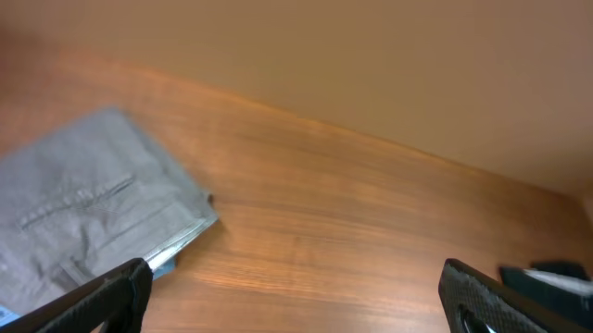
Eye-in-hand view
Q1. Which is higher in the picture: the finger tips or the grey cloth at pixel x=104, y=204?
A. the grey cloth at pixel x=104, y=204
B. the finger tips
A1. A

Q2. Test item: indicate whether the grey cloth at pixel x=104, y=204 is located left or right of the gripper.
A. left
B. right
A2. A

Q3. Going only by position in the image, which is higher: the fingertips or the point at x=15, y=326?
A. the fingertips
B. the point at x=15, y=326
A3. A

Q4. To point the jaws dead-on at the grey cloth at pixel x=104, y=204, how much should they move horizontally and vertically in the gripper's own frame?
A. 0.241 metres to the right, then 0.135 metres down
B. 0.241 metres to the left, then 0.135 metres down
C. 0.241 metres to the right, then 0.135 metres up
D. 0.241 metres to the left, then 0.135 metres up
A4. B

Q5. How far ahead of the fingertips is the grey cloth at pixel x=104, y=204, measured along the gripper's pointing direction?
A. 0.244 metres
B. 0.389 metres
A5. A

